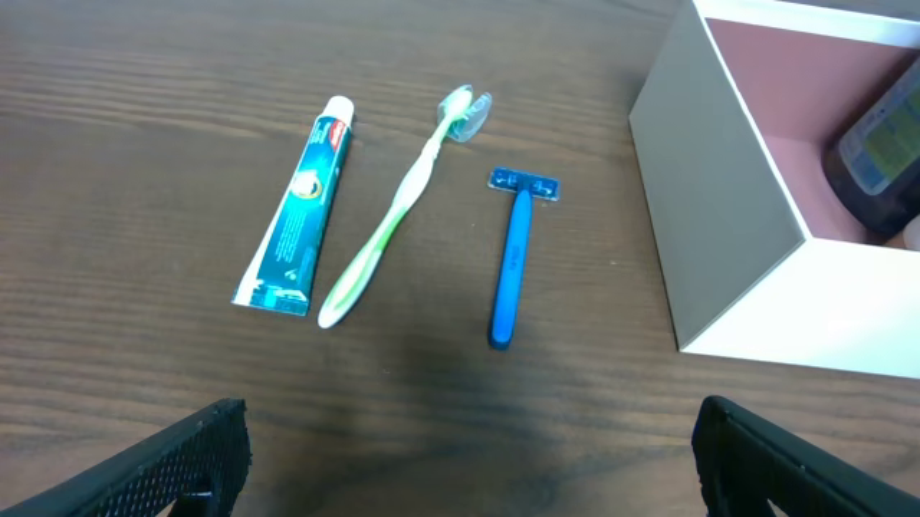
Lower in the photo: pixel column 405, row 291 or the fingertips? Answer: The fingertips are lower in the photo.
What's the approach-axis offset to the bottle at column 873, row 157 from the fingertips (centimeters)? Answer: Looks like 21.4 cm.
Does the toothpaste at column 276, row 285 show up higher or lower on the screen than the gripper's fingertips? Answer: The toothpaste at column 276, row 285 is higher in the shot.
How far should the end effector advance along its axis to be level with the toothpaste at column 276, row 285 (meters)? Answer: Roughly 0.120 m.
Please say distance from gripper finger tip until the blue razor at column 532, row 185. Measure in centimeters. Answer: Looks like 20.4 cm.
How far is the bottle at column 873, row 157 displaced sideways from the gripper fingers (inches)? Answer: Roughly 10.0 in to the right for the bottle at column 873, row 157.
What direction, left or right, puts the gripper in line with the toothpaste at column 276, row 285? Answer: From what I can see, left.
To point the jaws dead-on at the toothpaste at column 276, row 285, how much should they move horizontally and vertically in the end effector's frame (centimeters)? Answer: The in-plane displacement from the gripper axis to the toothpaste at column 276, row 285 amounts to 8.7 cm to the left and 3.5 cm down.
